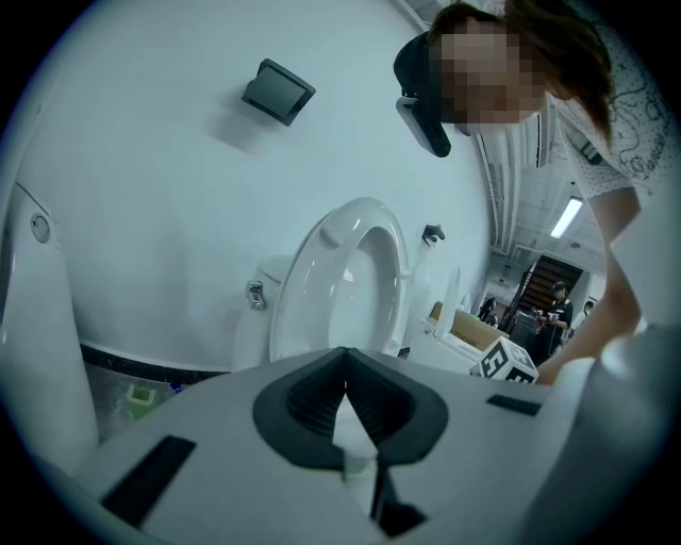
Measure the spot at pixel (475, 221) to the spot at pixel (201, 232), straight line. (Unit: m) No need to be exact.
2.64m.
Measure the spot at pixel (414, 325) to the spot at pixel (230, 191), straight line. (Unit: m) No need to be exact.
1.60m.
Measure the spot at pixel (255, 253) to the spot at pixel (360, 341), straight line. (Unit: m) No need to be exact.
0.39m.
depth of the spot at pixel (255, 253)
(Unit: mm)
459mm.
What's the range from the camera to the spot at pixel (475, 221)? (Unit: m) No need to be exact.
1.74m.
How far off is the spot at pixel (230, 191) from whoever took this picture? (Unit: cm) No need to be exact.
36cm.
